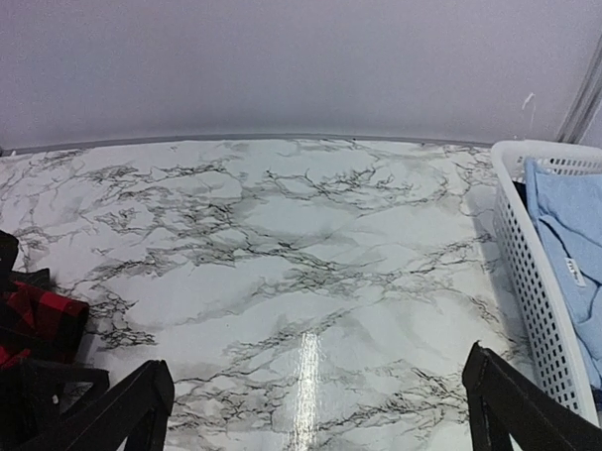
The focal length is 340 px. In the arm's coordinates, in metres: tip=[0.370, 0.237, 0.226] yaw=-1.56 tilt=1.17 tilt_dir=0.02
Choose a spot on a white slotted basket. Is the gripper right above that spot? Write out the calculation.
White slotted basket: pixel (560, 372)
Spot straight below the gripper: (316, 431)
Gap right in the picture ≈ 0.209 m
Gap up in the picture ≈ 0.013 m
Picture right, in the arm's axes = (cos(yaw), sin(yaw)) = (cos(-1.56), sin(-1.56)) = (0.011, -1.000)
Picture up, in the arm's axes = (-sin(yaw), cos(yaw)) = (1.000, 0.011)
Move = gap right × picture right + gap up × picture up = 0.209 × (0.011, -1.000) + 0.013 × (1.000, 0.011) = (0.015, -0.209) m
Goal = tip + move = (0.370, 0.237) + (0.015, -0.209) = (0.385, 0.028) m
Distance to move = √(0.015² + (-0.209)²) = 0.210 m
Lined up (within 0.02 m)? 0.210 ≥ 0.02, so no
